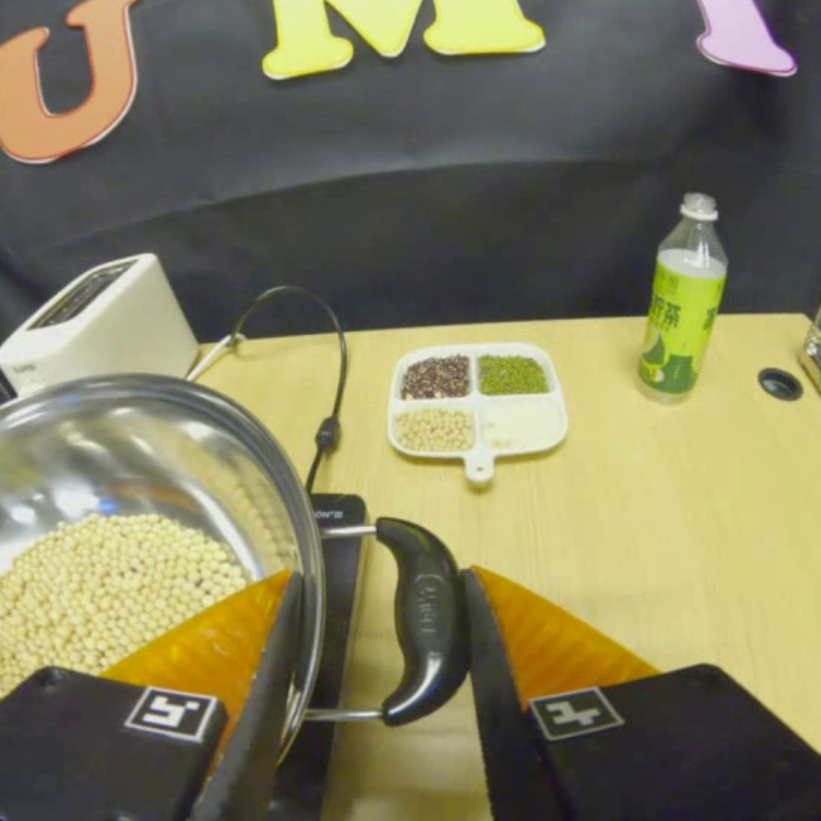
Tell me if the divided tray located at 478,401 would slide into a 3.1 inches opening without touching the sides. no
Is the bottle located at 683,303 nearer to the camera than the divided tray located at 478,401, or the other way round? the bottle
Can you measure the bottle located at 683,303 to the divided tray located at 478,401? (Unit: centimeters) roughly 20.9 centimeters
